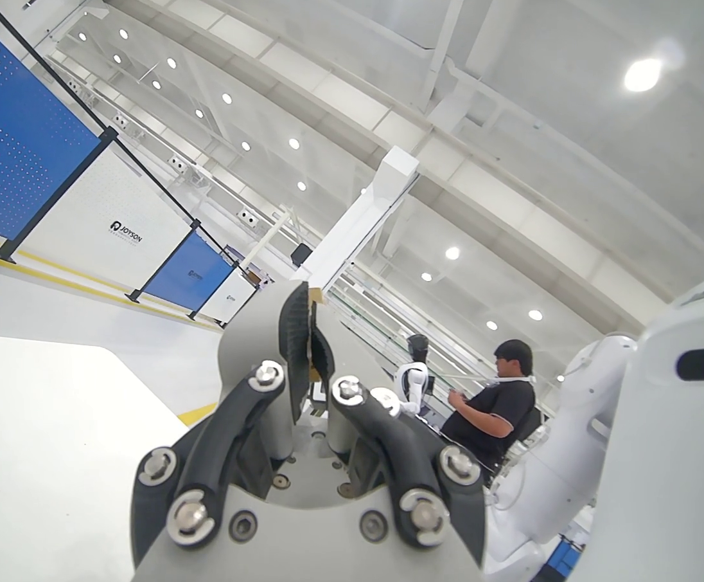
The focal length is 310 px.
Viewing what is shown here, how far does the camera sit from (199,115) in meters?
7.33

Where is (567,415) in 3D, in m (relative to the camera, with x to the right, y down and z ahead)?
(0.339, 0.195, 0.491)

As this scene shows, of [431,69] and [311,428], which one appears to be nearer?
[311,428]

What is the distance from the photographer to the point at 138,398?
1.728 ft

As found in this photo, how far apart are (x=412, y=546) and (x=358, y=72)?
745.6cm

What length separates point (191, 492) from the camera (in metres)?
0.07

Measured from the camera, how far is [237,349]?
11.8 centimetres

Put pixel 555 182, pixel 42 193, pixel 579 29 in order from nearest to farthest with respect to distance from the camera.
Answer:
pixel 42 193, pixel 579 29, pixel 555 182

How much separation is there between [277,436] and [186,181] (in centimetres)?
845.5

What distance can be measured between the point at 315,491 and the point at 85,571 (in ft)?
1.10

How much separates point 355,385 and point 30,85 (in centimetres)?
254.3

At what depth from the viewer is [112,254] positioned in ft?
8.66

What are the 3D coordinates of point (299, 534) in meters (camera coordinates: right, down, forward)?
(-0.012, 0.055, 0.064)

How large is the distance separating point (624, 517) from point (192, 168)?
27.679 ft

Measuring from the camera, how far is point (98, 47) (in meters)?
6.71

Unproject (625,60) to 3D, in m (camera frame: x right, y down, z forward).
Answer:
(3.363, -2.824, 3.854)

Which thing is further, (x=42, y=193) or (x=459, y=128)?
(x=459, y=128)

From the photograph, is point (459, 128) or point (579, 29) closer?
point (579, 29)

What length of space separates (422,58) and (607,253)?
15.212 ft

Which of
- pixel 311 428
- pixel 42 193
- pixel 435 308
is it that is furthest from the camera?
pixel 435 308

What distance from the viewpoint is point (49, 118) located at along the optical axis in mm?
1617

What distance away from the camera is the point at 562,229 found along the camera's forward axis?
576.0cm

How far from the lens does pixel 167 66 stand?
266.09 inches
